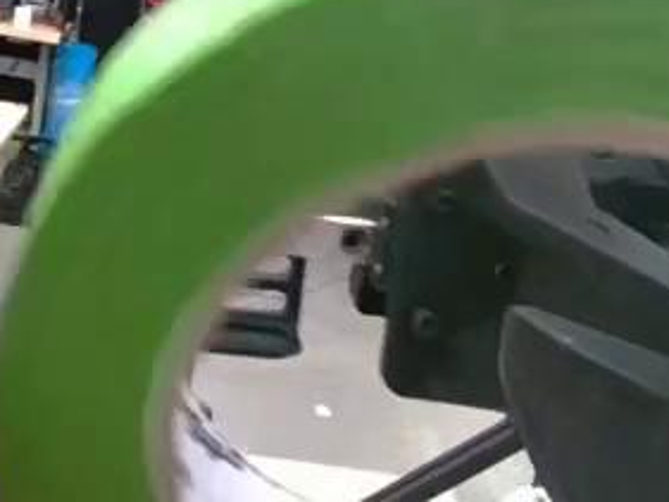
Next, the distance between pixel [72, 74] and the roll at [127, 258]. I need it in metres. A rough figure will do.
I get 4.55 m.
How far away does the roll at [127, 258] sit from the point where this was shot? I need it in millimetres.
The roll at [127, 258] sits about 73 mm away.
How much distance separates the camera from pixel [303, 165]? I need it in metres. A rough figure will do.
Its depth is about 0.07 m.
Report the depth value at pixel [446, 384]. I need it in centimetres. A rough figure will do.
Close to 17 cm.
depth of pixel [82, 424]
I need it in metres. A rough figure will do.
I'd estimate 0.08 m.
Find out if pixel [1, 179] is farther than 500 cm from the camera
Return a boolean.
False
